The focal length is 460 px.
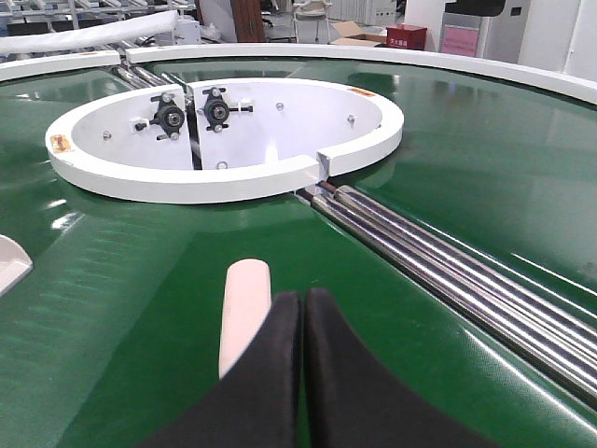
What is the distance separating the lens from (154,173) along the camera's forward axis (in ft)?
2.08

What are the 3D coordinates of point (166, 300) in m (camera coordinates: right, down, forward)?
(-0.131, 0.090, 0.458)

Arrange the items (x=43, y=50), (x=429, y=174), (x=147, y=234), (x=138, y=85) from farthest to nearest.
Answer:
1. (x=43, y=50)
2. (x=138, y=85)
3. (x=429, y=174)
4. (x=147, y=234)

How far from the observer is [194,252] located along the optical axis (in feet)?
1.74

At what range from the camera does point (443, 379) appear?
1.221 feet

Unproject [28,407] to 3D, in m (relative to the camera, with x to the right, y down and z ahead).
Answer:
(-0.203, 0.149, 0.348)

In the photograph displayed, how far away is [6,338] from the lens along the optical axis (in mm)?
413

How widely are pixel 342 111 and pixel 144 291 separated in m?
0.71

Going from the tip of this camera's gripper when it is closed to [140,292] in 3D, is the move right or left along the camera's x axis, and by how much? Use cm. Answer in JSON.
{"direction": "left", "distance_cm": 16.1}

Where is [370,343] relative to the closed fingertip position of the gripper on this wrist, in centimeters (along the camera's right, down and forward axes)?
(6.3, 8.8, 28.7)

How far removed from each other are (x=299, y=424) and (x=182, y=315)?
0.17 meters

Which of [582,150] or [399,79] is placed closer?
[582,150]

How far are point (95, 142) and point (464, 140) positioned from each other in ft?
2.29

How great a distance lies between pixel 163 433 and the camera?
70 mm

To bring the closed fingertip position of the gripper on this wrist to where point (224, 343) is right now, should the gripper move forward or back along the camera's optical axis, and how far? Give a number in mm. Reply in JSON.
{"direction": "forward", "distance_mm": 217}

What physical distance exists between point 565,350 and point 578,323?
0.145 ft

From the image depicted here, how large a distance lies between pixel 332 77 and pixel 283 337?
1343mm

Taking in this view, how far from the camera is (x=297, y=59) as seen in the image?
5.272 ft

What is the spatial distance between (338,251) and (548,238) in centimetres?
25.8

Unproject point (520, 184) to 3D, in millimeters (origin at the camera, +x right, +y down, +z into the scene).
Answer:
(330, -36, 696)

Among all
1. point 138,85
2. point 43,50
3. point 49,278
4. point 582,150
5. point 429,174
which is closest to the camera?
point 49,278

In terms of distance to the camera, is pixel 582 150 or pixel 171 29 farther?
pixel 171 29

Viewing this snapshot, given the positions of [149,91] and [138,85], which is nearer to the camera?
[149,91]

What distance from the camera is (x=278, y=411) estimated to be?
0.233ft

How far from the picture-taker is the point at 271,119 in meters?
1.15

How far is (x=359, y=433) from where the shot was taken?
0.07 m

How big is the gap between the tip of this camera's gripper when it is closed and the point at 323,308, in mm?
15
